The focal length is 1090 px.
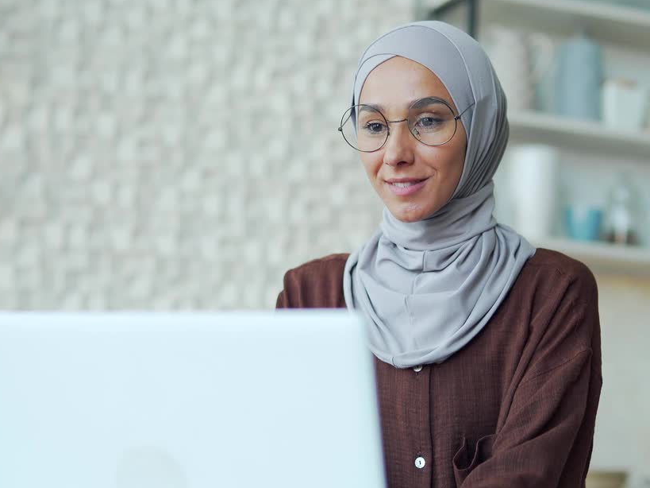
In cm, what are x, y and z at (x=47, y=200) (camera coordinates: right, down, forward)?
(-60, -9, 237)

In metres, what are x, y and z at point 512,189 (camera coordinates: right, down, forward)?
(0.46, -0.13, 2.68)

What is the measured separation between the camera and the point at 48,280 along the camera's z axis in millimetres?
2347

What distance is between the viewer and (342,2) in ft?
8.62

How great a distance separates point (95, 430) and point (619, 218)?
227 cm

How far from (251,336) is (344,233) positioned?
199cm

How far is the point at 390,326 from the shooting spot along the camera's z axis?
1132mm

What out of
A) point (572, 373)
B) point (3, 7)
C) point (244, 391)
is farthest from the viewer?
point (3, 7)

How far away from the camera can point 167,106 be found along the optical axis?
2.48 metres

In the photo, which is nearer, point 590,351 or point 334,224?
point 590,351

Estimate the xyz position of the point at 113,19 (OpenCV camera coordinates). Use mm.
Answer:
(-479, -507, 2466)

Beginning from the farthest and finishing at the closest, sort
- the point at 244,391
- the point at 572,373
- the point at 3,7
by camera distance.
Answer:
the point at 3,7, the point at 572,373, the point at 244,391

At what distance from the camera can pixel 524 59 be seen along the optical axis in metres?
2.65

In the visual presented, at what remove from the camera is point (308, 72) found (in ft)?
8.49

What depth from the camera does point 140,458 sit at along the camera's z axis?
2.14 ft

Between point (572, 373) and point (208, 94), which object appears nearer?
point (572, 373)

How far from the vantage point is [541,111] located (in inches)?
109

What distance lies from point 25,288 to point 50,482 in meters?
1.69

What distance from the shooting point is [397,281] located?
1.16 meters

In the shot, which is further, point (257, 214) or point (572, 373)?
point (257, 214)

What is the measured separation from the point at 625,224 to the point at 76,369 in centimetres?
227

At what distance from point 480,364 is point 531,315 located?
70 millimetres

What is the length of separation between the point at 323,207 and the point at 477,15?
23.8 inches
